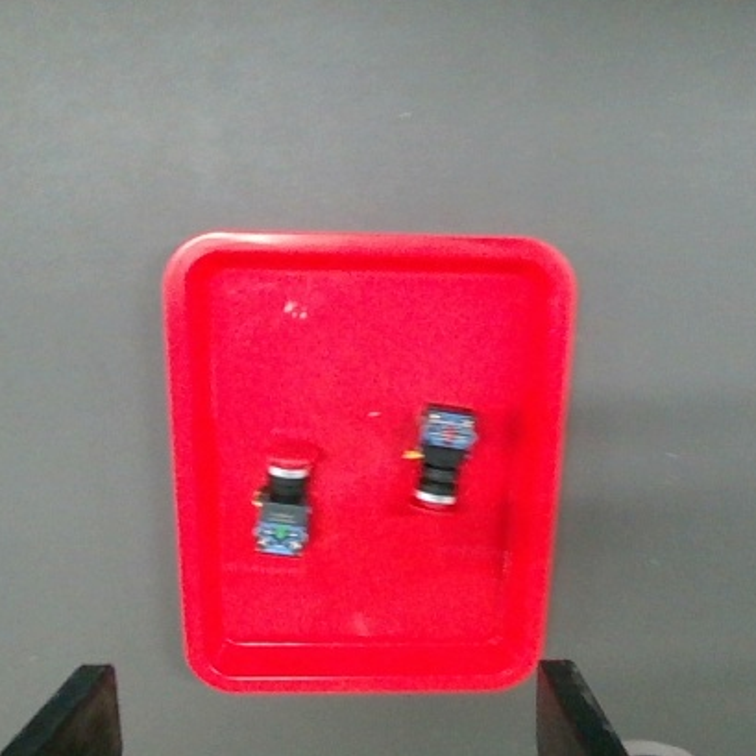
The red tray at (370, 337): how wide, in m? 0.272 m
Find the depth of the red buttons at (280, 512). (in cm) 50.8 cm
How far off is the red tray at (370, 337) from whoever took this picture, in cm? 49.5 cm
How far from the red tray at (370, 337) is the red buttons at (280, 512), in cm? 13.9 cm
